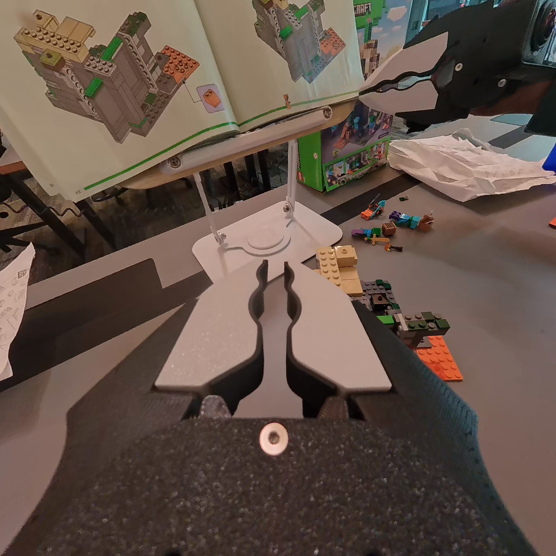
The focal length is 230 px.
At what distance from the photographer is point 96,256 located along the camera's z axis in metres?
1.621

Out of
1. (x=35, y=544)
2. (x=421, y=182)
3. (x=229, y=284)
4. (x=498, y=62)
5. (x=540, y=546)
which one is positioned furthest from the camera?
(x=421, y=182)

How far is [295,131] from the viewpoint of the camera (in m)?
0.272

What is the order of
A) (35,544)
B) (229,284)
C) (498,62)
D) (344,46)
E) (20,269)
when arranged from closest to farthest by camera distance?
1. (35,544)
2. (229,284)
3. (498,62)
4. (344,46)
5. (20,269)

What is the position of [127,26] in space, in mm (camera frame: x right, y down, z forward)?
(-121, -202, 188)

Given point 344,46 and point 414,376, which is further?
point 344,46

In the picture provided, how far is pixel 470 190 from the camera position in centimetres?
38.8

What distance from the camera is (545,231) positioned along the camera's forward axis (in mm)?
342

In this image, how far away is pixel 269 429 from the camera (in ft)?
0.167

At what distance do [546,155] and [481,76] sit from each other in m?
0.480

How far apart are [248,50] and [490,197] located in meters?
0.450

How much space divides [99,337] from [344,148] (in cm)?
51.0

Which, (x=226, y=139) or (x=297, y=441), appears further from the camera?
(x=226, y=139)

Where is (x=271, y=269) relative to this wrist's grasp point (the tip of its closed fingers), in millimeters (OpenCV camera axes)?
(-9, -4, 209)

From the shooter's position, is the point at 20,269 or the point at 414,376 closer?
the point at 414,376

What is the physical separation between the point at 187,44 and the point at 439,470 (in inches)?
12.12

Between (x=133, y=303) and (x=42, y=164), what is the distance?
0.648 ft

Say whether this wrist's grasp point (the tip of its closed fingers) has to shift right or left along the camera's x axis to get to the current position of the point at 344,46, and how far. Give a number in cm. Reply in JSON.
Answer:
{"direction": "right", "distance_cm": 8.1}

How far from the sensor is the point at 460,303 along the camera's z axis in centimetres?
28.2

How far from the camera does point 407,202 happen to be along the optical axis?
1.421 ft

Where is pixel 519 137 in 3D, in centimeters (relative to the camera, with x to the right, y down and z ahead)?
(60.0, -34.9, 57.9)

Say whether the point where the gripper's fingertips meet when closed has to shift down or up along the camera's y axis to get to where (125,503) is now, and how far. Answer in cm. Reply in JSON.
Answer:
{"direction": "down", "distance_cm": 4.8}

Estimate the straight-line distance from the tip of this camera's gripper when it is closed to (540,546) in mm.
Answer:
258

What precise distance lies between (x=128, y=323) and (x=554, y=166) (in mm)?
762

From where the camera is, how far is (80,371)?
28.0cm

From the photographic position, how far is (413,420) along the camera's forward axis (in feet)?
0.185

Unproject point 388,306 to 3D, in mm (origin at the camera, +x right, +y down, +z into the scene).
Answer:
(135, 34, 284)
